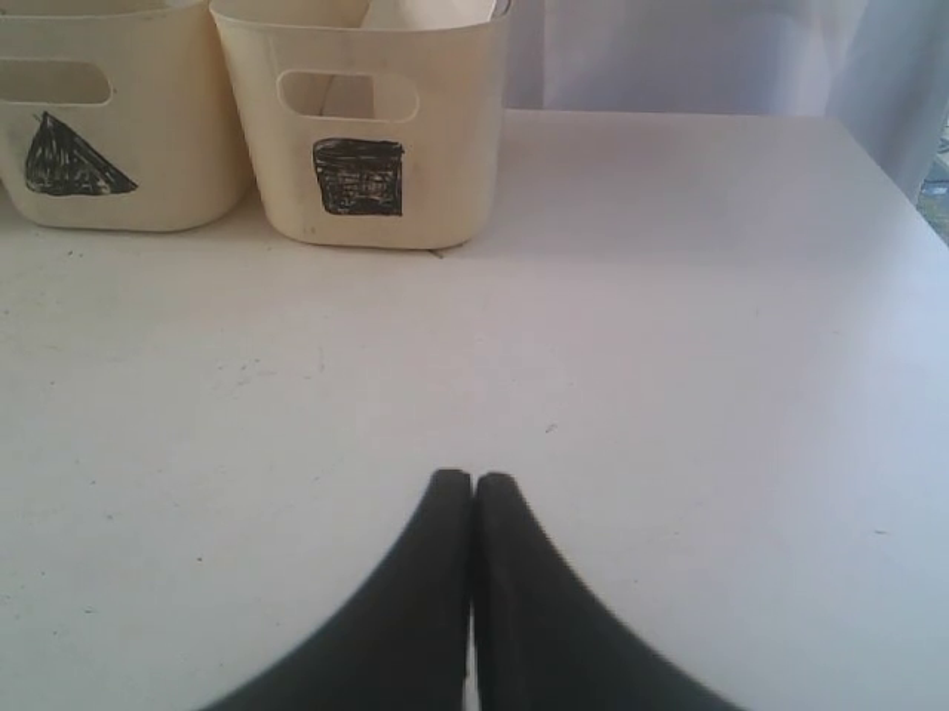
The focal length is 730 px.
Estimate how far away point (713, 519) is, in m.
0.300
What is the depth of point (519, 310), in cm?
42.5
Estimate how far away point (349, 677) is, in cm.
6.0
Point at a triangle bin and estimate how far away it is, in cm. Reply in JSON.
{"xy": [104, 134], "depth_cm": 45.4}
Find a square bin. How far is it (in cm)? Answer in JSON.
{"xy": [364, 134], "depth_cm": 42.9}
